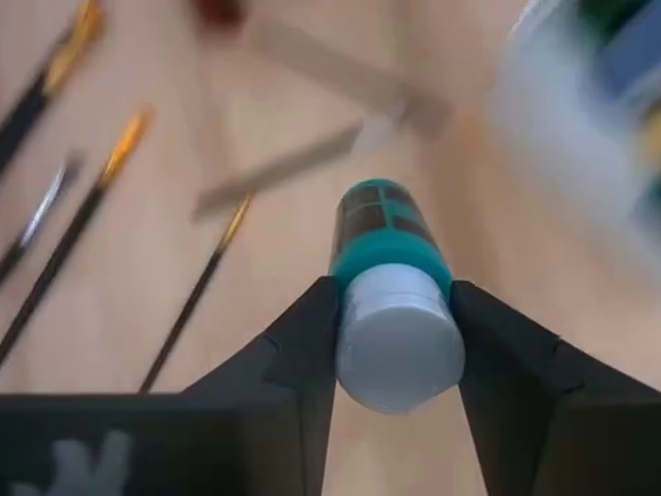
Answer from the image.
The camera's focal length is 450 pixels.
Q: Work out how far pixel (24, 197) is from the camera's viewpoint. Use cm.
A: about 27.3 cm
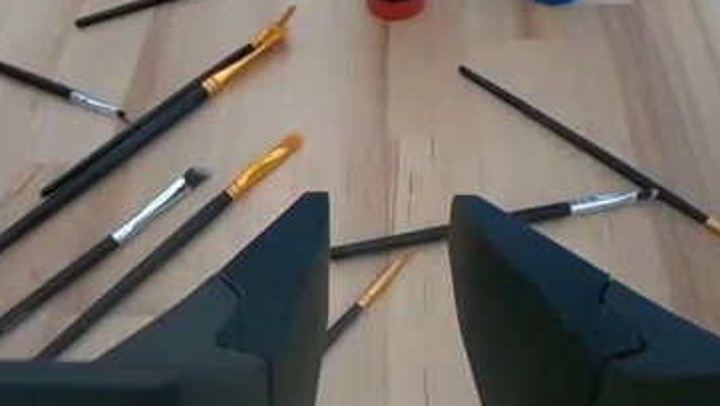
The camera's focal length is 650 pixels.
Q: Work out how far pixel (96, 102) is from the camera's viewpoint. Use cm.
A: about 32.7 cm
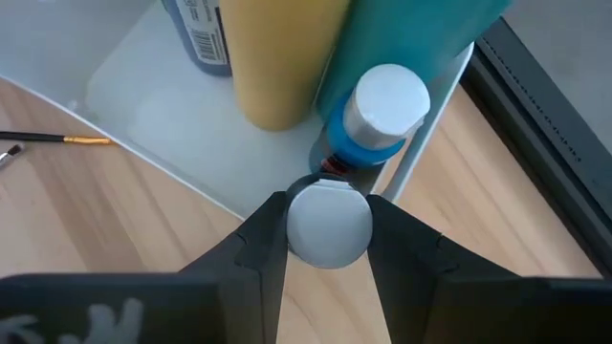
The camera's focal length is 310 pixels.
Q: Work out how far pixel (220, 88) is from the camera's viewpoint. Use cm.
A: about 20.5 cm
